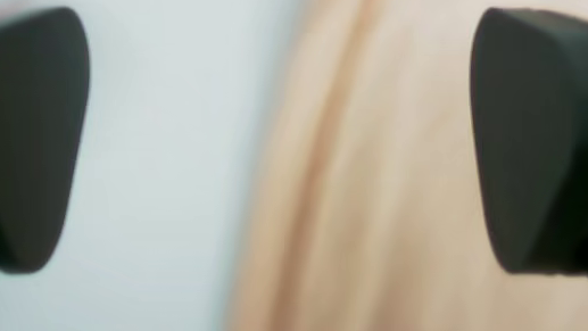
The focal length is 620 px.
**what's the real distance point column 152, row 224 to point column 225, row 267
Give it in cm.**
2.3

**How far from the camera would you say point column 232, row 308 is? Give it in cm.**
17.7

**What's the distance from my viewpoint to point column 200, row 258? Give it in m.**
0.176

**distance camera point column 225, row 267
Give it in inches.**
7.0

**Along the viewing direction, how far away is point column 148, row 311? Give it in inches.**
6.9

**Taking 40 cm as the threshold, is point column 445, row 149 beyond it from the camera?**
No

